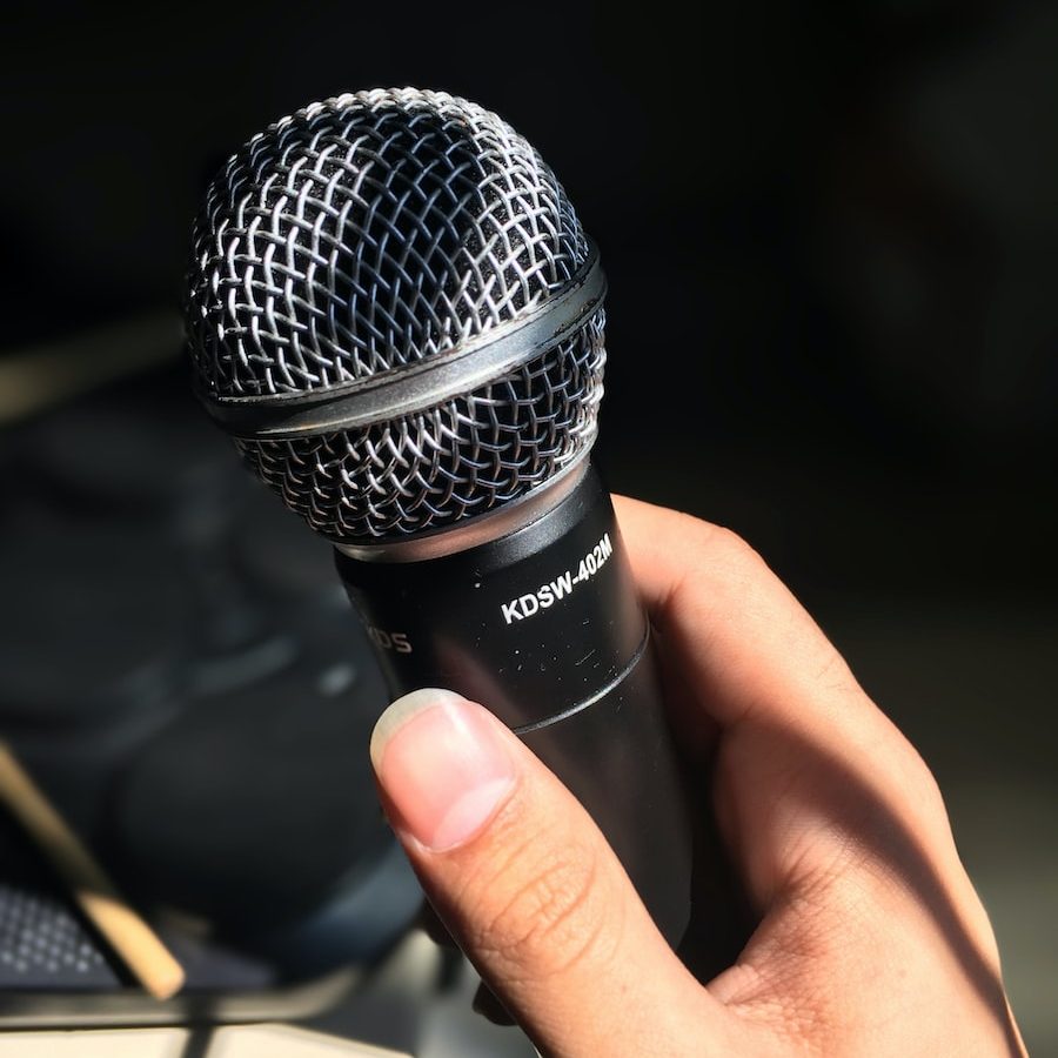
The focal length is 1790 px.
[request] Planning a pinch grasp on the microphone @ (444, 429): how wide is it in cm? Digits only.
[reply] 4.5
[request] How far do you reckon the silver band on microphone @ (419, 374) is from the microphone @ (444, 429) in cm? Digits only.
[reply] 1.0
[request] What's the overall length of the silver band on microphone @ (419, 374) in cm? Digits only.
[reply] 5.0
